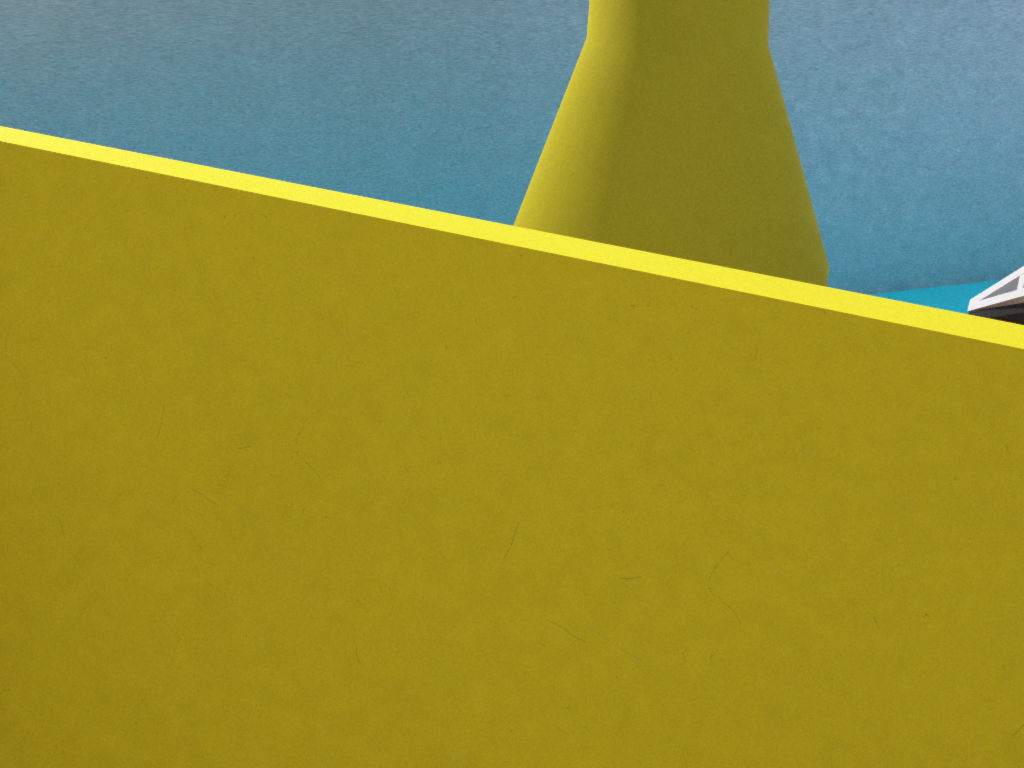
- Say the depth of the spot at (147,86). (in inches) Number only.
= 91.6
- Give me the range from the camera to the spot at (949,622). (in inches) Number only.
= 5.3
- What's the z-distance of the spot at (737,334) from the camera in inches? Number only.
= 5.5
